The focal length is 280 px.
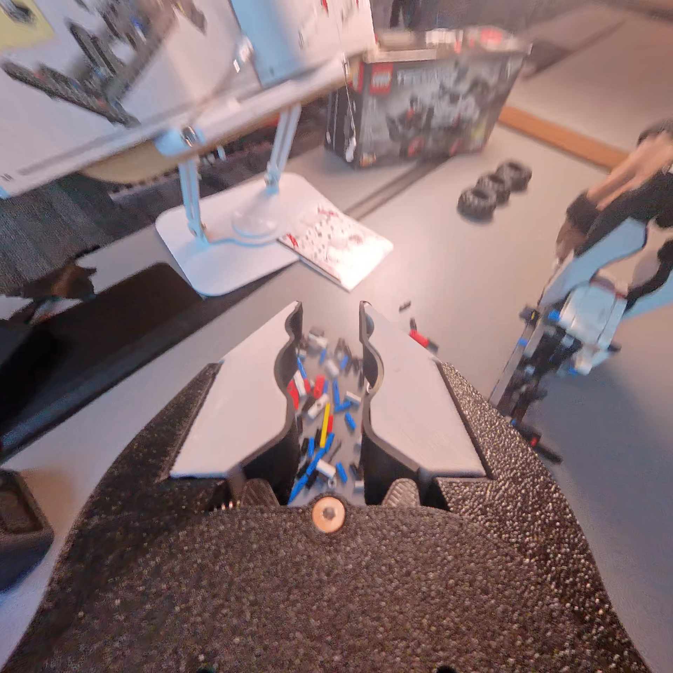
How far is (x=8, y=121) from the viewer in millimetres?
143

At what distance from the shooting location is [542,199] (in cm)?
46.9

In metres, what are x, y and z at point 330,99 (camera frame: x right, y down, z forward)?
(-0.009, -0.370, 0.440)

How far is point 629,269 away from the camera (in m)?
0.394

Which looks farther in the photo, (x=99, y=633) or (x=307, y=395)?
(x=307, y=395)

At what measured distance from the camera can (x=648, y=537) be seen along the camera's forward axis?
236mm

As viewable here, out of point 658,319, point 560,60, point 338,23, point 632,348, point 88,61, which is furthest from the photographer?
point 560,60

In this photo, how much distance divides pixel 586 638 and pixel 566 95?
0.930m

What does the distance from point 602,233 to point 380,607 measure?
29.6 centimetres

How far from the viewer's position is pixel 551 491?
60mm

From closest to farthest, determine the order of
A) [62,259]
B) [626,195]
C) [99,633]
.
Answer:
1. [99,633]
2. [626,195]
3. [62,259]

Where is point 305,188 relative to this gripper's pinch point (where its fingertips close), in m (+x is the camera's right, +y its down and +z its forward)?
(-0.048, -0.214, 0.282)

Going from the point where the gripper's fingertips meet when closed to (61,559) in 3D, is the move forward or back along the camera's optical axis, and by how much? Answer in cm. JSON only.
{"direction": "back", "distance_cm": 10.0}

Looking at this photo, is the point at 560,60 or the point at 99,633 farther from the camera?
the point at 560,60

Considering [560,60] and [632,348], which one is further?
[560,60]

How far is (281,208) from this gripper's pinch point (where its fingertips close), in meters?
0.311

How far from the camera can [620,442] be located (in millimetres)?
274

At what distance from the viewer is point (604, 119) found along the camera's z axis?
0.565m

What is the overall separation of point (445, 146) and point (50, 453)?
65.8cm

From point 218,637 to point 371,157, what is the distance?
544 millimetres

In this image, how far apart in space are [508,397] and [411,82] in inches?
17.02

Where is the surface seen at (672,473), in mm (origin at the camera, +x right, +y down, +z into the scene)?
(312, 128, 262)

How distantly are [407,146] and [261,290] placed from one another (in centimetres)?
35.6

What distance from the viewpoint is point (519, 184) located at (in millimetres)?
462

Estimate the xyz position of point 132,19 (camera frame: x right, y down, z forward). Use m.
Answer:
(-0.118, -0.184, 0.163)

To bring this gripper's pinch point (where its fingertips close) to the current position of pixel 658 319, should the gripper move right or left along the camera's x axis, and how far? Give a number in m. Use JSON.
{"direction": "right", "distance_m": 0.403}

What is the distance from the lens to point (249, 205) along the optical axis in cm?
39.2
